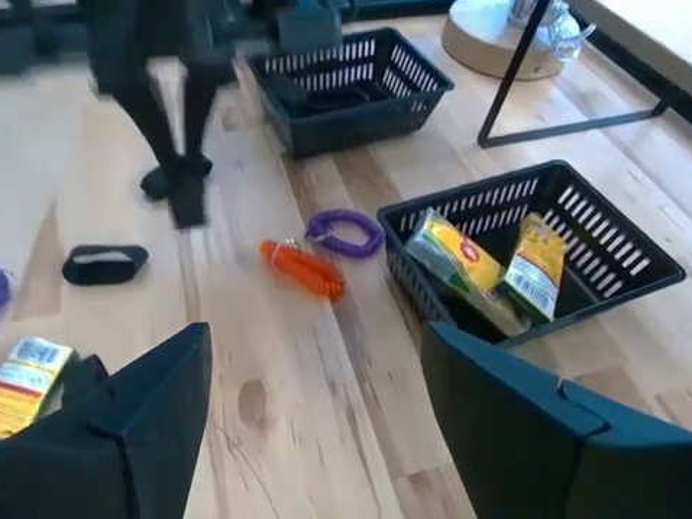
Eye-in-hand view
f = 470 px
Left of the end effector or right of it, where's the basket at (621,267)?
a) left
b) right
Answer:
b)
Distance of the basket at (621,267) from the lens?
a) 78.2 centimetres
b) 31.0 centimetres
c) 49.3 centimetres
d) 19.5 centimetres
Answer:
b)
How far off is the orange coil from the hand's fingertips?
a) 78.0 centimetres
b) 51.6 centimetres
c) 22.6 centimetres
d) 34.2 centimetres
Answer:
c)
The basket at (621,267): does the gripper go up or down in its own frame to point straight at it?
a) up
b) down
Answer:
b)
